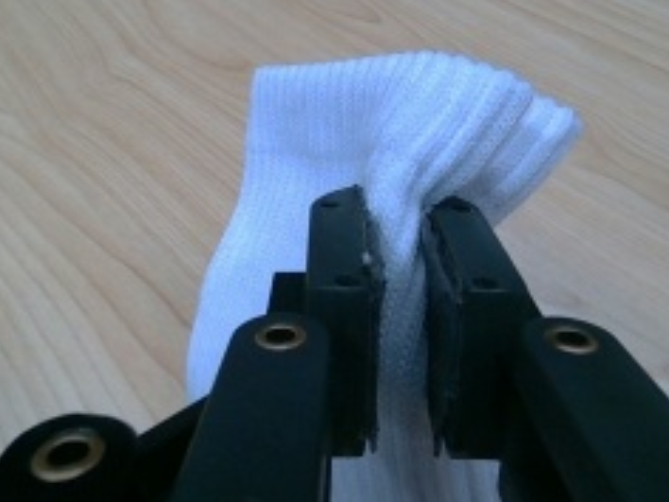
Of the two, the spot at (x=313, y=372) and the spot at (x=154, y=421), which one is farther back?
The spot at (x=154, y=421) is more distant.

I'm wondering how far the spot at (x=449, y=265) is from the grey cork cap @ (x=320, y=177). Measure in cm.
This photo doesn't show any grey cork cap.

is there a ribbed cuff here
yep

